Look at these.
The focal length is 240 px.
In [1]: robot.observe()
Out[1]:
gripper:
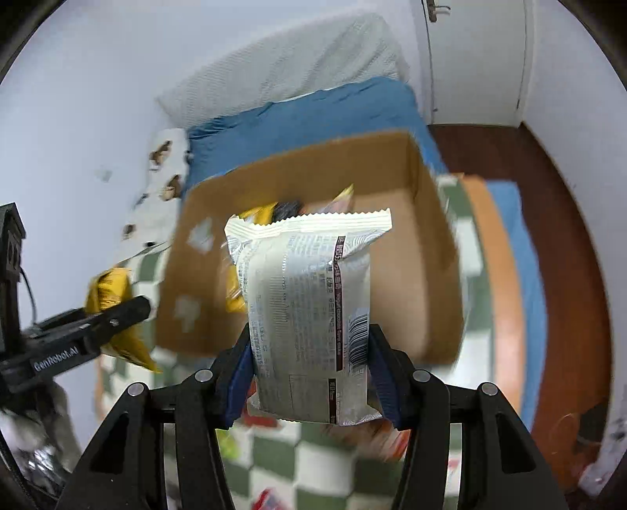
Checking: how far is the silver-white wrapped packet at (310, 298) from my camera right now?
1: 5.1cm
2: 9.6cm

2

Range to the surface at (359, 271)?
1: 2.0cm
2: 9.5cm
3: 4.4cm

2

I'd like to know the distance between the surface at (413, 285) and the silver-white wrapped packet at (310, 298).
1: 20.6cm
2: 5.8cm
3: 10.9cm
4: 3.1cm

1

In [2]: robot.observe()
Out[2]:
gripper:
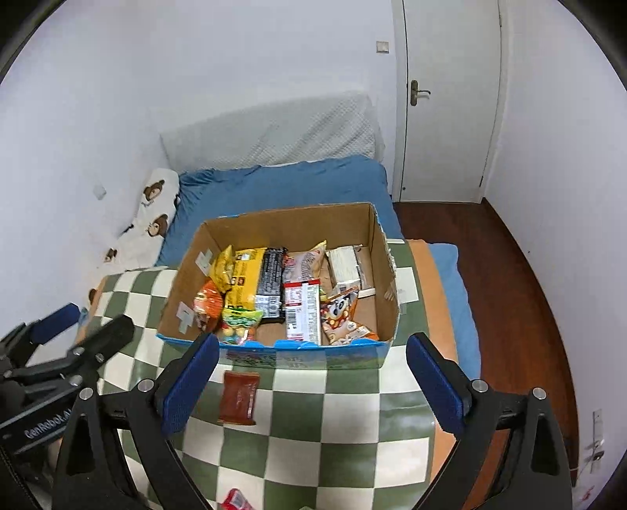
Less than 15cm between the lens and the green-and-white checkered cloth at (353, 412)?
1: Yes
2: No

2

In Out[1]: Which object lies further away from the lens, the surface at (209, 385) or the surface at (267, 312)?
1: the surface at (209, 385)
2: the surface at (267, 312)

2

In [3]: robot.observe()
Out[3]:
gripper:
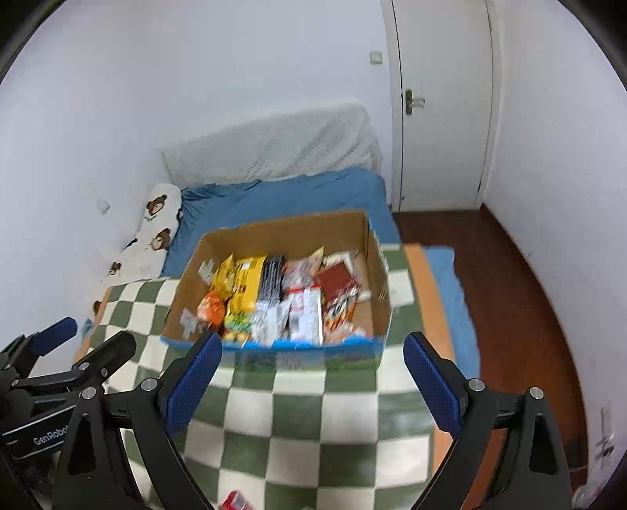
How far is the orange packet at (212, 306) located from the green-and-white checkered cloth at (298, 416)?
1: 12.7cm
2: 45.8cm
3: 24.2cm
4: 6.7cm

3

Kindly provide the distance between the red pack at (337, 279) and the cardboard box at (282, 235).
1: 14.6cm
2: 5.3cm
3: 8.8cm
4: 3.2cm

1

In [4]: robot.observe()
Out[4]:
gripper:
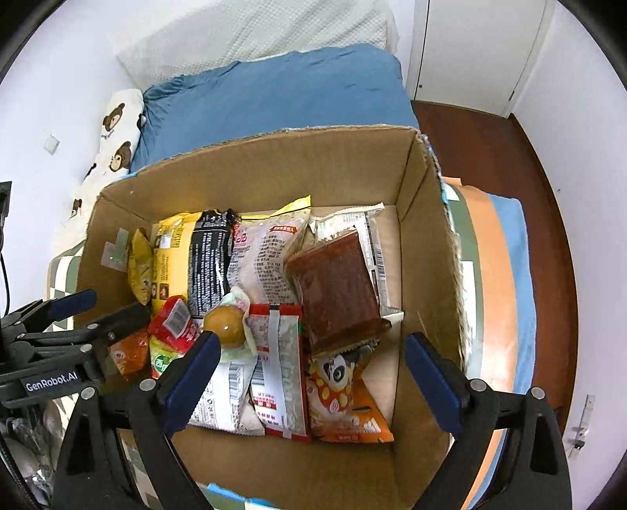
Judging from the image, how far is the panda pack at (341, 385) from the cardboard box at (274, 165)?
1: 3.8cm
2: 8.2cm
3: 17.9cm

3

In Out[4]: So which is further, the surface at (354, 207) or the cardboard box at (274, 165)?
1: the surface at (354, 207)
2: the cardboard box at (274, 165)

1

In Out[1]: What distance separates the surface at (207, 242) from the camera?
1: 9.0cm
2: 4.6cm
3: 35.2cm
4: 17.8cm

3

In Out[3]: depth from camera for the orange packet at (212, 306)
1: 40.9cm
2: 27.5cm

1

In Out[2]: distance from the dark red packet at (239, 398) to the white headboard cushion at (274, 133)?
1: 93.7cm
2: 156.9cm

2

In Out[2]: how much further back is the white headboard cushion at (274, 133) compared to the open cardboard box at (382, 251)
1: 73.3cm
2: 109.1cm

2

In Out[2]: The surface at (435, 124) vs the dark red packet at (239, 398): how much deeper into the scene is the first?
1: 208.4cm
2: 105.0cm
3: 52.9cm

2

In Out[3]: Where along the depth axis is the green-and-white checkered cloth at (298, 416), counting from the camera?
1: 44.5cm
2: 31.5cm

2

